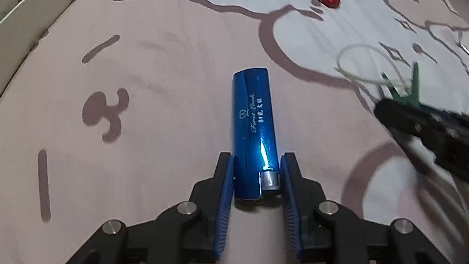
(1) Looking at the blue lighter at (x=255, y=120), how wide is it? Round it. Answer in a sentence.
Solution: The true width of the blue lighter at (x=255, y=120) is 2 cm.
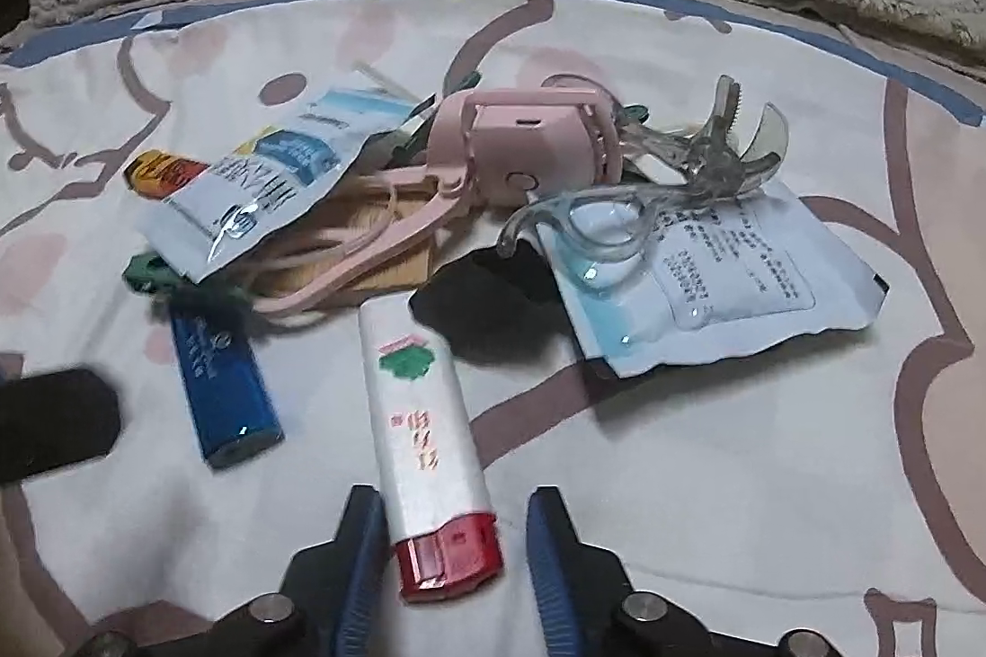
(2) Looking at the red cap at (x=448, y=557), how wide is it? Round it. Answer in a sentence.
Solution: The true width of the red cap at (x=448, y=557) is 2 cm.
